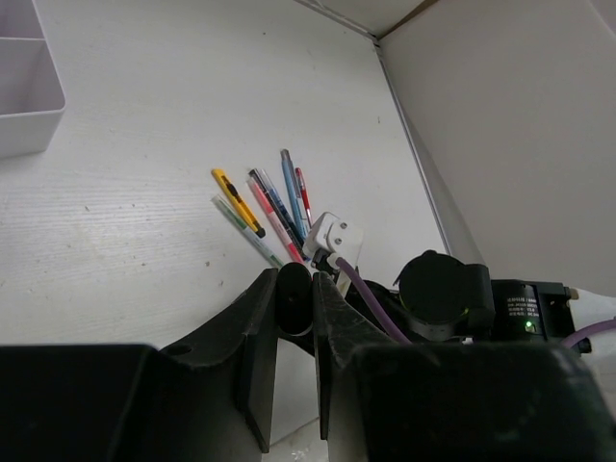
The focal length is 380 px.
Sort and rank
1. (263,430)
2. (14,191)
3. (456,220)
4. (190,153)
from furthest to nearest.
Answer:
(456,220) > (190,153) > (14,191) > (263,430)

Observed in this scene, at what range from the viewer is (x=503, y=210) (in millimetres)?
821

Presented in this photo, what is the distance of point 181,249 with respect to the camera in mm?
406

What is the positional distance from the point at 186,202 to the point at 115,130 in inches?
4.09

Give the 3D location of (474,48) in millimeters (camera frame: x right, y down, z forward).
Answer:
(369, -425, 844)

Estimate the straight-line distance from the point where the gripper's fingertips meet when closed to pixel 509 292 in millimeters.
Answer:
256

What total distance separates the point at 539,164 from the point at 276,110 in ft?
1.844

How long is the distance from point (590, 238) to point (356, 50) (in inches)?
24.37

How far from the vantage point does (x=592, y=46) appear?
2.325ft

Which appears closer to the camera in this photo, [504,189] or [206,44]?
[206,44]

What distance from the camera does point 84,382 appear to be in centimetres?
3.3

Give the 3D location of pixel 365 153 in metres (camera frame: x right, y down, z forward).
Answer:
(0.104, -0.159, 0.721)

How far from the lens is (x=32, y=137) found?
12.27 inches

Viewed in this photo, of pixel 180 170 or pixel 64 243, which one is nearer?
pixel 64 243

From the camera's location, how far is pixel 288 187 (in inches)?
21.47

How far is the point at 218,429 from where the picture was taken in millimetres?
61

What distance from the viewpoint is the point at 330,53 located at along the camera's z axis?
0.753 metres

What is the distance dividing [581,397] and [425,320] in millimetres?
262

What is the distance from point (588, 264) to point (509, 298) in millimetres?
550

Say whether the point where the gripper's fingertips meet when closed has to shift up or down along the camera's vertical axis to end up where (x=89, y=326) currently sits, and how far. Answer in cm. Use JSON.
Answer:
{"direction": "down", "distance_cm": 6.2}

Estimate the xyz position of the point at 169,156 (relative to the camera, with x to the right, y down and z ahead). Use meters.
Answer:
(-0.162, -0.092, 0.431)

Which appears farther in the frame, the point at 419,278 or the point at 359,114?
the point at 359,114

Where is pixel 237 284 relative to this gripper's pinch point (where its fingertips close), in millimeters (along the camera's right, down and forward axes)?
(-80, 40, 290)

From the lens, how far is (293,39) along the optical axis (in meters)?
0.678

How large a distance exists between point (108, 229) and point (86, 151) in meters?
0.082

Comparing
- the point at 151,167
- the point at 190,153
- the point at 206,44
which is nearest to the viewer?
the point at 151,167

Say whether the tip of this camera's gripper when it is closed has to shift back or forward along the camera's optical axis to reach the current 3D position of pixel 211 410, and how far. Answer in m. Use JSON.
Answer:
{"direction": "back", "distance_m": 0.094}
